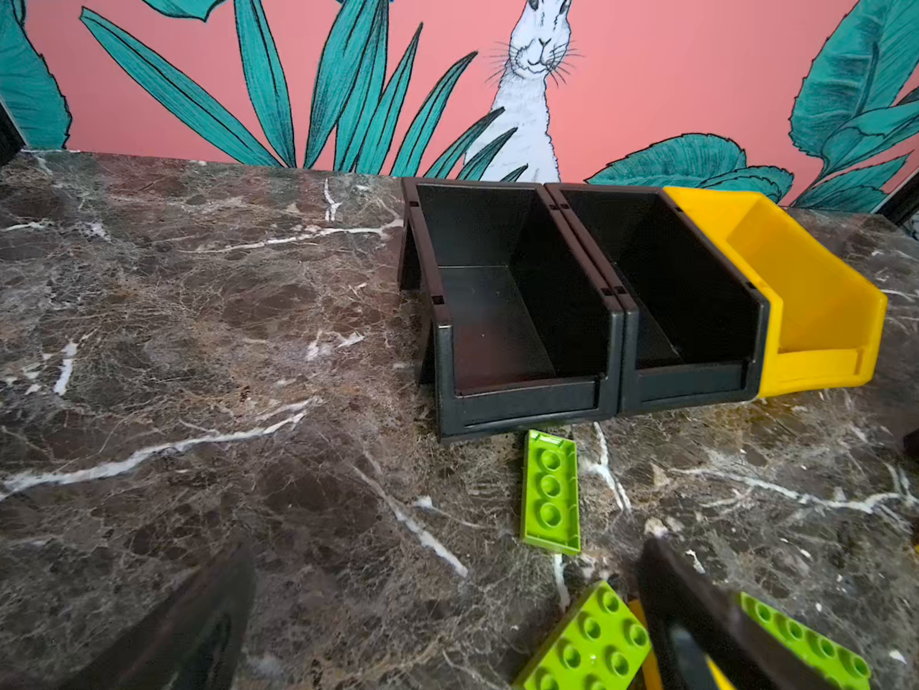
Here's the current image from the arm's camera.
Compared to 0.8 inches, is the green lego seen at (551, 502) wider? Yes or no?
Yes
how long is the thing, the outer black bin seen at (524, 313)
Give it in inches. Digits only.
7.1
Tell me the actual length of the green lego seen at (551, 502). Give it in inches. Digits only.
2.6
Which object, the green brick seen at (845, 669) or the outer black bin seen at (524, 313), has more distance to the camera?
outer black bin
